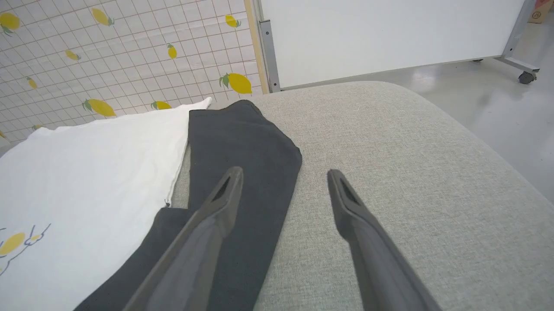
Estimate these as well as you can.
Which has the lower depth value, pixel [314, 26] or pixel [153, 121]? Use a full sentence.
For pixel [314, 26] versus pixel [153, 121], closer to the camera is pixel [153, 121].
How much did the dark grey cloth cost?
Can't tell from the photo.
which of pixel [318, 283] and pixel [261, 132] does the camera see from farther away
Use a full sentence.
Of pixel [318, 283] and pixel [261, 132], the one farther from the camera is pixel [261, 132].
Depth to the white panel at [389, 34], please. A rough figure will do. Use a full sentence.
In camera coordinates, the white panel at [389, 34] has a depth of 86 centimeters.
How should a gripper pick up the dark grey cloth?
Pinch a loose edge or corner gently between the fingers and lift slowly.
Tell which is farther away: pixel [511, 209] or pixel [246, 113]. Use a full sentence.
Depth comparison of pixel [511, 209] and pixel [246, 113]: the farther is pixel [246, 113].
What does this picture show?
A gripper's two dark fingers reach over a light grey surface with a dark grey cloth and a white cloth on it, with a lemon-patterned grid backdrop and a white panel behind.
